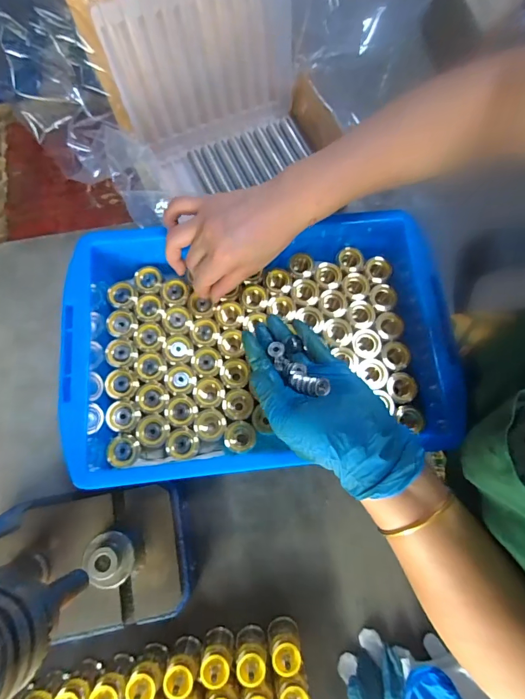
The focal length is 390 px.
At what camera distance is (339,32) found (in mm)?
456

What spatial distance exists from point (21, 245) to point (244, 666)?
1.718 feet

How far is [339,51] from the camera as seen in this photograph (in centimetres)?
47.5

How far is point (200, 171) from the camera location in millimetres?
513

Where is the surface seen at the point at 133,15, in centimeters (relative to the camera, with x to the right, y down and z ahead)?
(-13.3, -34.5, 39.7)

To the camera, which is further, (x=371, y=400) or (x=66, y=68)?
(x=66, y=68)

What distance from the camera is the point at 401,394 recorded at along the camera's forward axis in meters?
0.387

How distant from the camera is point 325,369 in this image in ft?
1.079

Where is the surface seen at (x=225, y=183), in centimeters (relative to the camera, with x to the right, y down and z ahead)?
(-4.8, -21.9, 50.7)

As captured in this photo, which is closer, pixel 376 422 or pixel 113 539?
pixel 376 422

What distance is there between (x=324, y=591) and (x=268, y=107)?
1.967 ft

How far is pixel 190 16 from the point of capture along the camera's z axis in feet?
1.369

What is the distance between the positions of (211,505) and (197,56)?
0.509 meters

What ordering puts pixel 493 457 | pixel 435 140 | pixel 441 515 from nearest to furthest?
pixel 493 457 < pixel 441 515 < pixel 435 140

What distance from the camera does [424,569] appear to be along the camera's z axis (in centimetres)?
27.4

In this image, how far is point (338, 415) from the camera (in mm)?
292

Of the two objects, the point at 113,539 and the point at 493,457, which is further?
the point at 113,539

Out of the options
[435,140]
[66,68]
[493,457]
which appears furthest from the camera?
[66,68]

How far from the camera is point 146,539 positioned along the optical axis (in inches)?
14.43

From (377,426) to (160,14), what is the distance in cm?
46.8

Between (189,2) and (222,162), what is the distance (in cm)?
15.9

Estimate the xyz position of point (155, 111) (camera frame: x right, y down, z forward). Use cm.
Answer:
(-13.2, -29.4, 47.6)

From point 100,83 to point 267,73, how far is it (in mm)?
206
